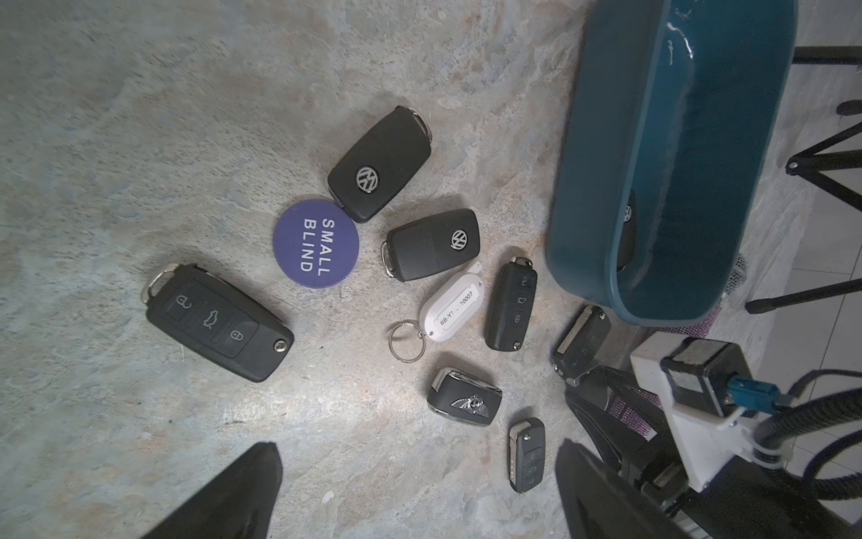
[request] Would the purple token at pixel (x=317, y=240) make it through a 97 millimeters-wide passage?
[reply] Yes.
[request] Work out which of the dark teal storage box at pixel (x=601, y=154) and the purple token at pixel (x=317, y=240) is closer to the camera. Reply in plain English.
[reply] Should be the purple token.
